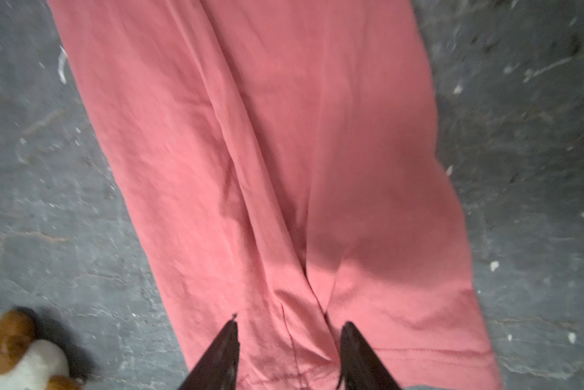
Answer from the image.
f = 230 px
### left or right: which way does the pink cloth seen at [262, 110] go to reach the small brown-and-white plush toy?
Left.

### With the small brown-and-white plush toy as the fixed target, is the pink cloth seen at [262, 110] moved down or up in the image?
Down.

